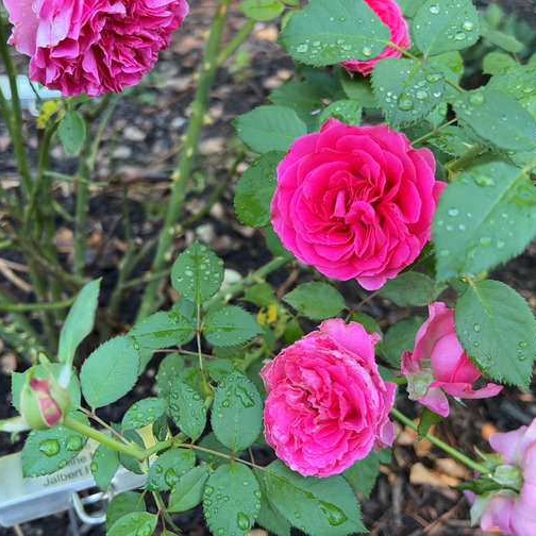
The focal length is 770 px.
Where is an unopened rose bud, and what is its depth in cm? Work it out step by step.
Position in the image: (43, 402)
Edges: (31, 368), (51, 426)
Apparent size = √((51 − 31)² + (426 − 368)²) = 61 px
Physical size ≈ 2.4 cm
Depth = focal length × physical size / apparent size = 770 × 2.4 / 61 = 30.3 cm
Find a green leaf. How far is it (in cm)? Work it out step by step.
Position in the image: (485, 219)
Edges: (436, 278), (526, 177)
Apparent size = √((526 − 436)² + (278 − 177)²) = 135 px
Physical size ≈ 5.5 cm
Depth = focal length × physical size / apparent size = 770 × 5.5 / 135 = 31.4 cm
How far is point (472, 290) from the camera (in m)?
0.417
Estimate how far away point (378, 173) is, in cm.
37.4
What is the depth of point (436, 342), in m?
0.435
